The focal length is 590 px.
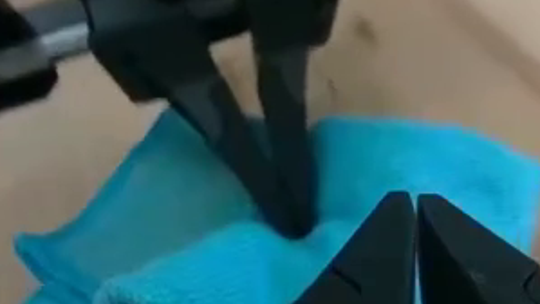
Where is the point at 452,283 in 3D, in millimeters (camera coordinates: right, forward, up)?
(25, 79, -18)

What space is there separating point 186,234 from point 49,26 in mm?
77

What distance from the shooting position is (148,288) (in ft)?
0.540

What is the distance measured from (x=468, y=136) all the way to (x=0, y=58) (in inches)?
5.51

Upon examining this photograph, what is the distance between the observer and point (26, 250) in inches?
8.71

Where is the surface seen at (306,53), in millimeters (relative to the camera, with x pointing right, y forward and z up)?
(12, 185, 31)

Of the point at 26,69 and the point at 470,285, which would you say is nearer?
the point at 470,285

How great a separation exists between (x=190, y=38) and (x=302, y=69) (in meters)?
0.035

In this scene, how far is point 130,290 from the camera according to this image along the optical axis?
6.49 inches

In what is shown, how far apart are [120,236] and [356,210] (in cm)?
8.4

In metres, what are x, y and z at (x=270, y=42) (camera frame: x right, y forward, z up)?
(0.001, 0.181, 0.033)

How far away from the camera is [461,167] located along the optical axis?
17.5 centimetres

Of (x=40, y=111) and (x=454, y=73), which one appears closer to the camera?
(x=454, y=73)

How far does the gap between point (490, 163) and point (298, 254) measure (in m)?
0.064

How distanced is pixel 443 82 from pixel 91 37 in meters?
0.131

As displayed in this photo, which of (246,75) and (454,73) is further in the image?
(246,75)

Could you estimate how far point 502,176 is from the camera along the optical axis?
6.68 inches

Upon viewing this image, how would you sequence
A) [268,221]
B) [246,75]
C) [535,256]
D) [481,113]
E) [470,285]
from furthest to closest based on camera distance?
[246,75]
[481,113]
[268,221]
[535,256]
[470,285]

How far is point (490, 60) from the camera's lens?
229mm

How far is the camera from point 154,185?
0.728 feet

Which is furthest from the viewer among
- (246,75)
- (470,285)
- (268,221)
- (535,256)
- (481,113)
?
(246,75)

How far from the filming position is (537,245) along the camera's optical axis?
0.546 ft

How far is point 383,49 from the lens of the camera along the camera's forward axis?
0.842 feet
